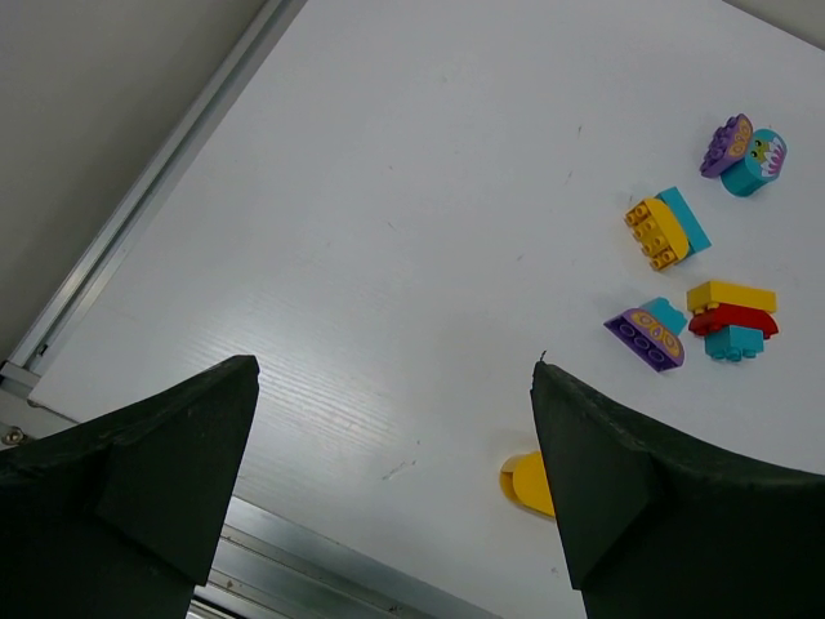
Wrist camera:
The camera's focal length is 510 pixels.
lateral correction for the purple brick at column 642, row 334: Right
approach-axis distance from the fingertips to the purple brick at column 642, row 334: 6.7 inches
